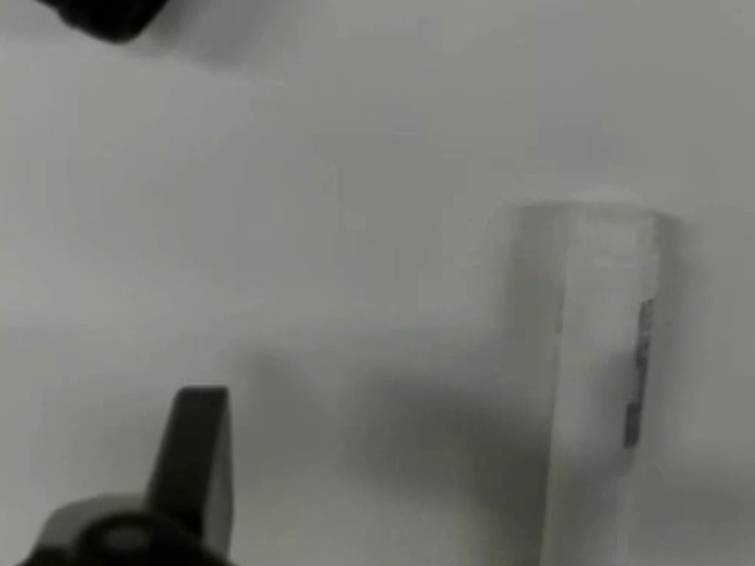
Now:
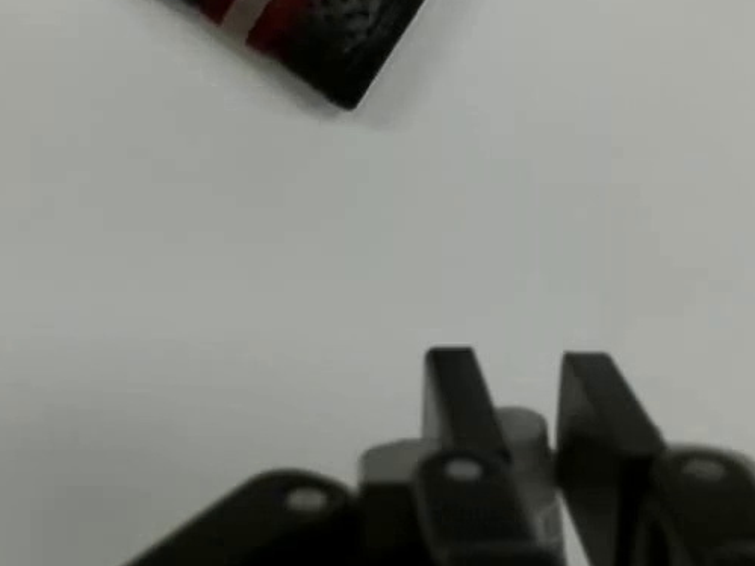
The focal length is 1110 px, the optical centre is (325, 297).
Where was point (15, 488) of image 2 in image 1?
out of view
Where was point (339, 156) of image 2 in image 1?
[137, 126]
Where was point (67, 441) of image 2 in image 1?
out of view
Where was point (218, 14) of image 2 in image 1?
out of view
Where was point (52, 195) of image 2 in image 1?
out of view
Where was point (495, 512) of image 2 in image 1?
on the gripper
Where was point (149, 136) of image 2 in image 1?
out of view
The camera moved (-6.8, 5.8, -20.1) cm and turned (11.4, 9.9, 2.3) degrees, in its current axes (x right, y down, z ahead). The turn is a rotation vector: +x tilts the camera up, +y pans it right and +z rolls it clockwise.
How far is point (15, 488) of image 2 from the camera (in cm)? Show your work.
Same point in image 1: out of view, so can't triangulate
Depth by eye: about 37.9 cm
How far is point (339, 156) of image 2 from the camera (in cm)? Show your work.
Same point in image 1: (137, 126)
Lens distortion: small
With the camera's turn undone = (137, 126) rotated by (-11.4, -9.9, -2.3) degrees = (-68, 358)
Shift in x = -68 - 339 = -407 px
Pixels from centre = -68 - 325 = -393 px
Depth = (focal length * move right - pixels from centre * move ahead) / shift = (1110 * (-6.8) - (-393) * (-20.1)) / (-407) = (-7548 - 7899.3) / (-407) = -15447.3 / (-407) = 38.0 cm
